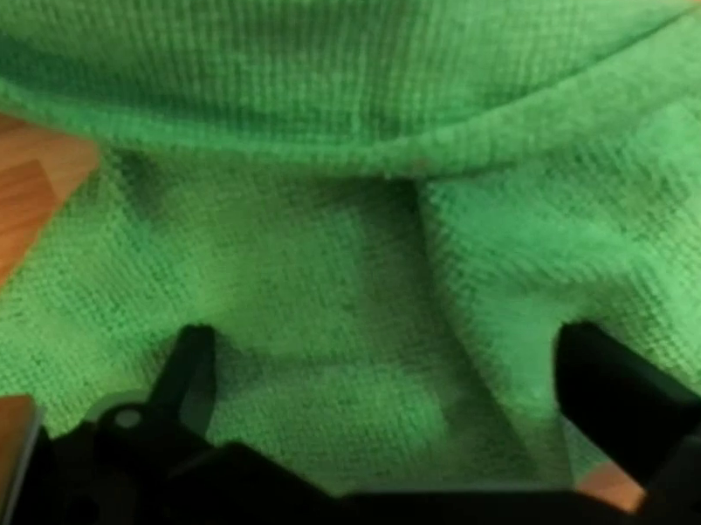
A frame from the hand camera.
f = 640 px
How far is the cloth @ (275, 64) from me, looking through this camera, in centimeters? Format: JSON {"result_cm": 12.6}
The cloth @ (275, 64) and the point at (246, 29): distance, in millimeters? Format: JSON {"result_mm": 9}
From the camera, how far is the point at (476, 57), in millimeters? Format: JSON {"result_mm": 128}
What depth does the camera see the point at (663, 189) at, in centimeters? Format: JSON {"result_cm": 14.2}
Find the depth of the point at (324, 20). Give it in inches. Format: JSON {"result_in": 4.8}
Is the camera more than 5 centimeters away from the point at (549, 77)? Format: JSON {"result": true}
